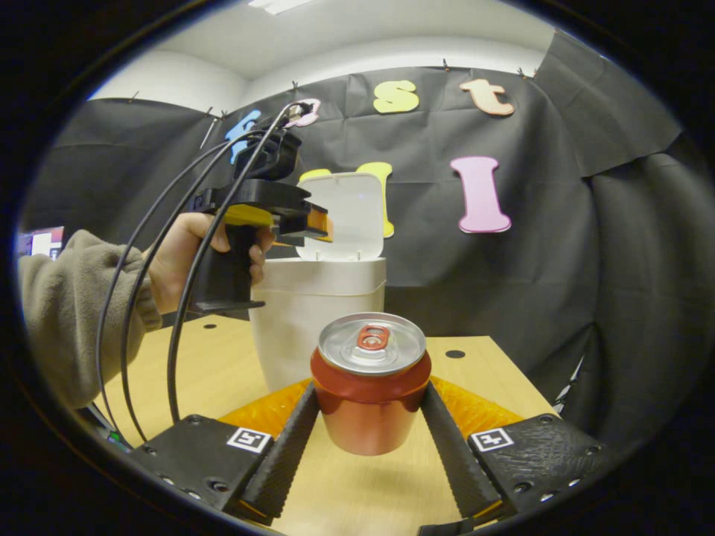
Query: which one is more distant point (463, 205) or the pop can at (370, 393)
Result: Point (463, 205)
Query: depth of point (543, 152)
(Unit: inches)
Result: 21.5 inches
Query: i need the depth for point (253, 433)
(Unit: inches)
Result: 2.5 inches
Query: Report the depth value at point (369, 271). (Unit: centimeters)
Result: 30.6 centimeters
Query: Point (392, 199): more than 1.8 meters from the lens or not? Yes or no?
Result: No
